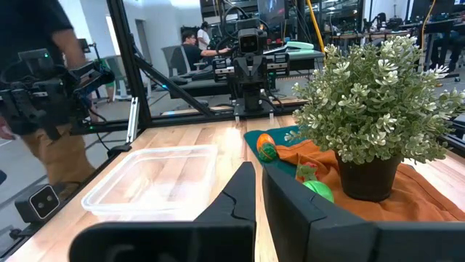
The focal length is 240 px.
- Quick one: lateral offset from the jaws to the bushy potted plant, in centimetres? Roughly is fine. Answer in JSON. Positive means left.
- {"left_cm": -15}
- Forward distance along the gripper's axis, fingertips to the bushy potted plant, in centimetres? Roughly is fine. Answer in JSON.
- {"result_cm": 16}
